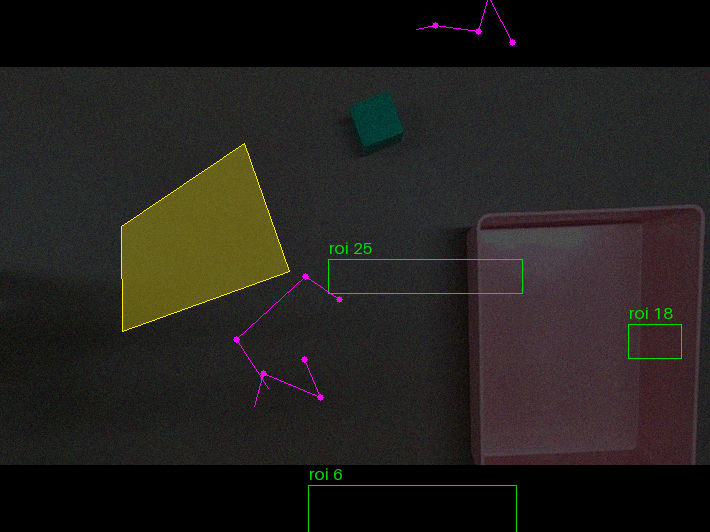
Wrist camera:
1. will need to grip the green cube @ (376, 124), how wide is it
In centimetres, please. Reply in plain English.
In reality, the green cube @ (376, 124) is 5.3cm wide.
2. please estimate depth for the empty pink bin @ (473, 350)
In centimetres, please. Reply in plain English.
The camera sees the empty pink bin @ (473, 350) at a depth of 58.4cm.
